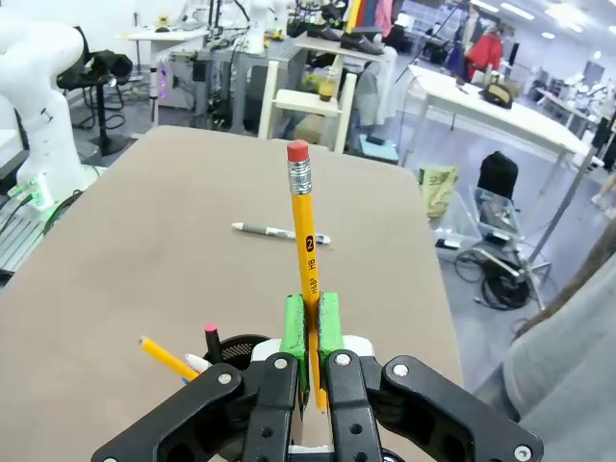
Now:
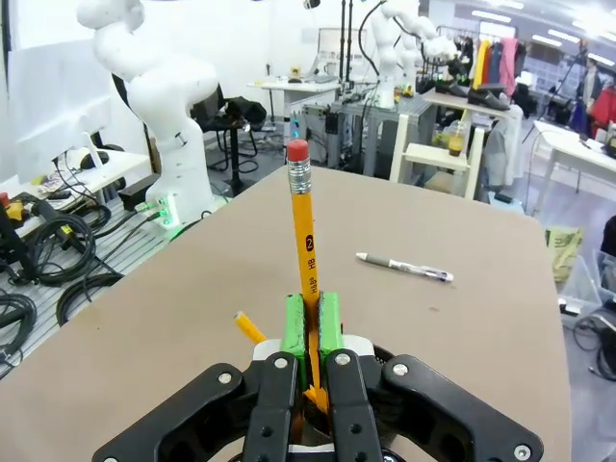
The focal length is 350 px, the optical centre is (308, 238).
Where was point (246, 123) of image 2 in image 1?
[113, 78]
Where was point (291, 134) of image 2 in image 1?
[157, 83]
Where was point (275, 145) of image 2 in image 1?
[142, 95]
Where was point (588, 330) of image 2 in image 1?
[470, 262]
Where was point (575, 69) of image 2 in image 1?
[456, 14]
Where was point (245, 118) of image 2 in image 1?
[112, 73]
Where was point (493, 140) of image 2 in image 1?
[365, 81]
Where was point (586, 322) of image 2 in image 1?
[467, 255]
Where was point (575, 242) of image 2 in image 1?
[450, 179]
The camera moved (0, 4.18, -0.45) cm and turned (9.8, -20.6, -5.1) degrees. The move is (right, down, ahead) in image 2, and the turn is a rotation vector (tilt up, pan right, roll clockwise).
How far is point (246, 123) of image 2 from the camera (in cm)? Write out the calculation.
Match in image 1: (113, 78)
Lens distortion: too large to triangulate
Depth ~ 217.8 cm
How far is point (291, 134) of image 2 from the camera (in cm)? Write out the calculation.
Match in image 1: (157, 83)
Lens distortion: too large to triangulate
Depth ~ 234.5 cm
